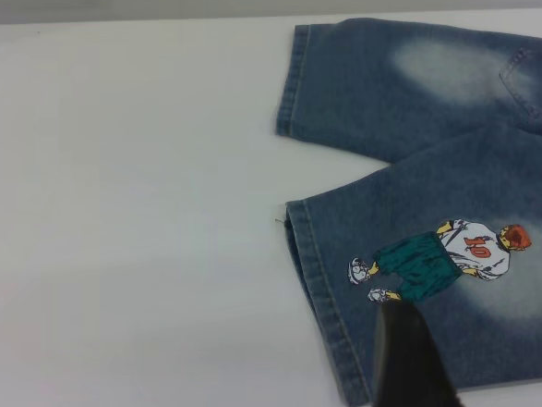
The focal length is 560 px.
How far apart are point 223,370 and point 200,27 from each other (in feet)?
1.431

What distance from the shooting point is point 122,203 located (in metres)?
0.541

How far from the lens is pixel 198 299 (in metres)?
0.480

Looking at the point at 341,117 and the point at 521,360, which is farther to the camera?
the point at 341,117

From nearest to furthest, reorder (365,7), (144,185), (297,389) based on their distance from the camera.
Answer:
1. (297,389)
2. (144,185)
3. (365,7)

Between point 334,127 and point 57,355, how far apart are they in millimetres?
344

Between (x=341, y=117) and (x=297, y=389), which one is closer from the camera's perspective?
(x=297, y=389)

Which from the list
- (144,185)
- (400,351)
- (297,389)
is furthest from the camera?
(144,185)

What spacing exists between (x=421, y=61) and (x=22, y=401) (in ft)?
1.744

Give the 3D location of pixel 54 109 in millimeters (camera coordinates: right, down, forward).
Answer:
(-229, -99, 612)

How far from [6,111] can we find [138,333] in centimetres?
30.2

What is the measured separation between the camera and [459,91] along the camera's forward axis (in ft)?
2.083

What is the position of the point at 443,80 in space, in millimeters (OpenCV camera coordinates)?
(195, -139, 643)

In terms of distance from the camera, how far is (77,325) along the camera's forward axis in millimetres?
467

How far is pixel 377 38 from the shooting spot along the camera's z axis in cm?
68.0

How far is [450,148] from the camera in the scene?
1.870 ft

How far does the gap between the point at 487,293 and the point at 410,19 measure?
0.412 meters

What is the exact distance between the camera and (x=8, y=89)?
0.628 meters

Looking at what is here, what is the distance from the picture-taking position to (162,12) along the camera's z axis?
748 mm

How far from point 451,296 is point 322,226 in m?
0.128

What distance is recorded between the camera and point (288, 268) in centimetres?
49.9

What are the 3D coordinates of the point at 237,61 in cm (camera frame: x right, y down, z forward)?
(-3.9, -16.6, 66.8)
